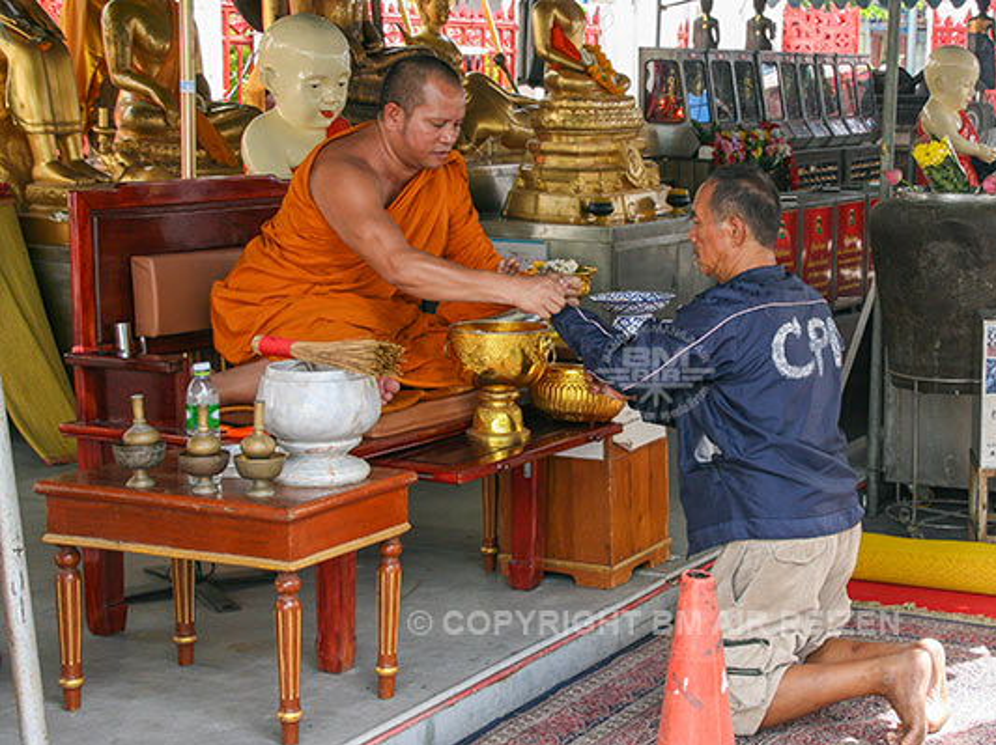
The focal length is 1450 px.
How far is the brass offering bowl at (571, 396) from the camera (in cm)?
399.6
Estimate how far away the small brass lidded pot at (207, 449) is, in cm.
304.1
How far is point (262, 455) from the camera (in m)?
3.00
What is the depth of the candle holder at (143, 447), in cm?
309.8
